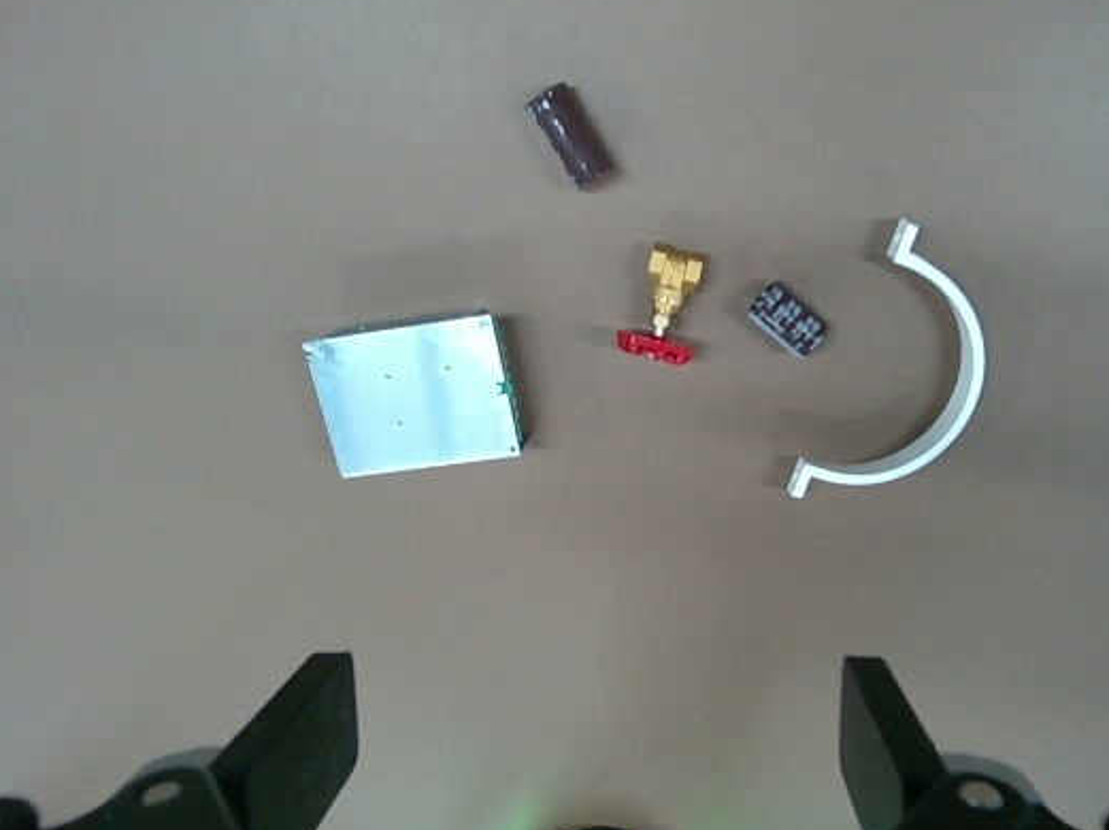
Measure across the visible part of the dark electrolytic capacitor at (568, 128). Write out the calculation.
Actual size: about 6.4 cm
Edges: (545, 90), (601, 180)
Apparent size = sqrt((601 - 545)^2 + (180 - 90)^2) = 106 px
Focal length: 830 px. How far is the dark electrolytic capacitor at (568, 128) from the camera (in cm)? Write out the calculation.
Distance = focal length * actual size / apparent size = 830 * 6.4 / 106 = 50.1 cm
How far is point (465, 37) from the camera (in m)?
0.517
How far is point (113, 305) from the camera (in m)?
0.579
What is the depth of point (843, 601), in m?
0.621
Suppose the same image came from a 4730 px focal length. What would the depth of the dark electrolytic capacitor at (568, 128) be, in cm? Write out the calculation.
Distance = focal length * actual size / apparent size = 4730 * 6.4 / 106 = 285.6 cm
